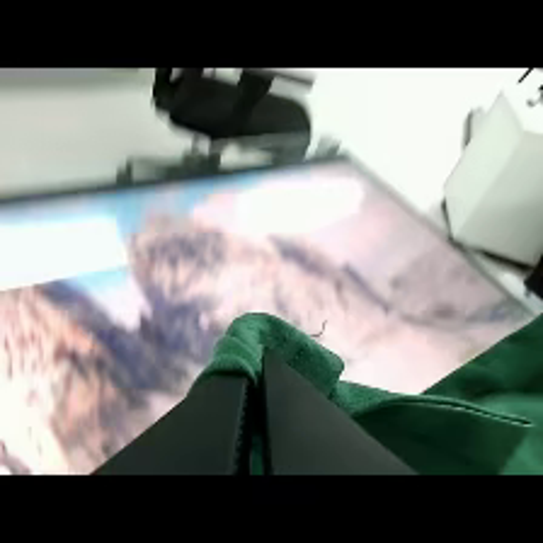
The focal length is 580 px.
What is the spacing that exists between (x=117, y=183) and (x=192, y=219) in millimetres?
167

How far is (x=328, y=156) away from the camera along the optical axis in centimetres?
140.8

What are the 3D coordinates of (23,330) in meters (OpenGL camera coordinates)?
(-0.322, -0.072, -0.820)

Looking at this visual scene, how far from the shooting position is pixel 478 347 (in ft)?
3.438

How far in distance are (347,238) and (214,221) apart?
0.276 metres

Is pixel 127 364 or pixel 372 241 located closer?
pixel 127 364

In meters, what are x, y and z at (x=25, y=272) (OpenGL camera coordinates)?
(-0.351, 0.011, -0.903)

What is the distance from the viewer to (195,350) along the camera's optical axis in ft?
2.847

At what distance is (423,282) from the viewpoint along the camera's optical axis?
3.750 ft

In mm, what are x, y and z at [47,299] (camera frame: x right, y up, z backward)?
(-307, -29, -874)

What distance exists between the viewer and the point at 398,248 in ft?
3.956

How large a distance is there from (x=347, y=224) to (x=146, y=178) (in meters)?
0.425

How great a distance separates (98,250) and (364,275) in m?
0.492

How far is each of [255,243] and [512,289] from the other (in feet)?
1.814

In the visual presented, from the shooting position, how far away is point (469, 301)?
3.729ft

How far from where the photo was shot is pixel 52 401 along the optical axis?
2.466ft

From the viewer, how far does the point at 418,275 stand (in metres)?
1.156

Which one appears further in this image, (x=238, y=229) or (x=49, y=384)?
(x=238, y=229)

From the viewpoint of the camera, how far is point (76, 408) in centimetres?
75.0

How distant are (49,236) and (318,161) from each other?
676mm
